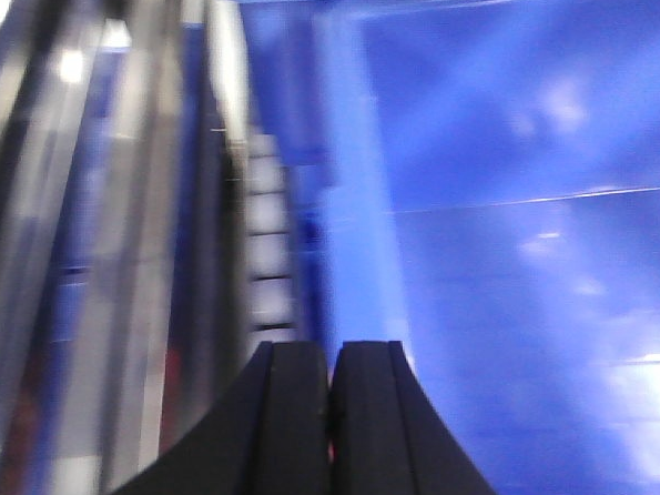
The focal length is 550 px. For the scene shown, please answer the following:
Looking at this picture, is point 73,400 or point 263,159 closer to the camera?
point 73,400

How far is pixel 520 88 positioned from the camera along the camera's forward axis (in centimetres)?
31.1

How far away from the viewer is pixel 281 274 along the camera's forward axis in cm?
40.4

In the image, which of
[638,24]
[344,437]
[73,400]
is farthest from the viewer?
[73,400]

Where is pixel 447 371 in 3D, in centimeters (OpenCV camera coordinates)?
(7.2, 7.5, 34.2)

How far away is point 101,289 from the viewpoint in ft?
1.188

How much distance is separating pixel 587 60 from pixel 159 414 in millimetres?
314

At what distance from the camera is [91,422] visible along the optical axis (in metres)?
0.321

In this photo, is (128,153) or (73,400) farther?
(128,153)

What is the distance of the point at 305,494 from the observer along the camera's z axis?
77 millimetres

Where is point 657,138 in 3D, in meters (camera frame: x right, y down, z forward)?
(0.209, -0.070, 0.354)

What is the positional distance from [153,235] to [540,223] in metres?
0.270

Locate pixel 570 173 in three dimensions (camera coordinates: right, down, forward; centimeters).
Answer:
(16.5, -5.1, 37.9)

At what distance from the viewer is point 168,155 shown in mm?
410

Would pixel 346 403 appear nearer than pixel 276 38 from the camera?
Yes

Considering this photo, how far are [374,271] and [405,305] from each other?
15.9 cm

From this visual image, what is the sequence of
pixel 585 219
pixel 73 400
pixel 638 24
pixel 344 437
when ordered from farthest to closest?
pixel 585 219 > pixel 73 400 > pixel 638 24 > pixel 344 437

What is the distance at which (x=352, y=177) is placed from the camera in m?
0.237

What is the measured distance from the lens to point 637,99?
324mm

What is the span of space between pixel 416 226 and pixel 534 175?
8.6 cm

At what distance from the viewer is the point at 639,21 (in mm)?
279

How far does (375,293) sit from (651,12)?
0.210 meters

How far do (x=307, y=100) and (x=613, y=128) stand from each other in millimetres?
192
